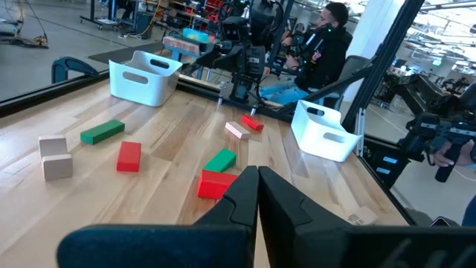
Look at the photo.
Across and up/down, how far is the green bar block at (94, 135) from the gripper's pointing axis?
24.8 centimeters to the left; 7.6 centimeters down

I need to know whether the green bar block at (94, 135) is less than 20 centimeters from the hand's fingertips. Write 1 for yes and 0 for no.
0

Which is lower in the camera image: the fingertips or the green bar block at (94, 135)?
the fingertips

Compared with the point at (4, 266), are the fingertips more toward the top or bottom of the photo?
top

